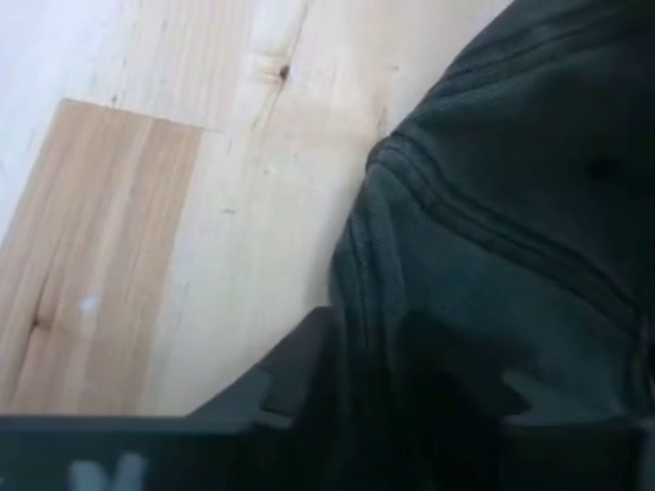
Operator: Between the cloth at (412, 368) and point (606, 358), what's the distance? Answer in centimetres. Format: JSON
Robot: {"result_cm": 5}
Operator: Tell me if the cloth at (412, 368) is beyond 7 cm from the camera. Format: JSON
Robot: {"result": true}
Operator: What is the distance between the camera and point (182, 115)? Answer in centimetres. Format: JSON
Robot: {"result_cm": 11}
Operator: Need depth of point (606, 358) from the camera. Answer in centimetres. Format: JSON
Robot: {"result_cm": 10}
Operator: Depth to point (224, 240), please. Answer in centimetres. Format: JSON
Robot: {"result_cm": 11}
Operator: dist point (502, 56) to point (527, 313)? Answer in centimetres. Format: JSON
Robot: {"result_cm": 6}
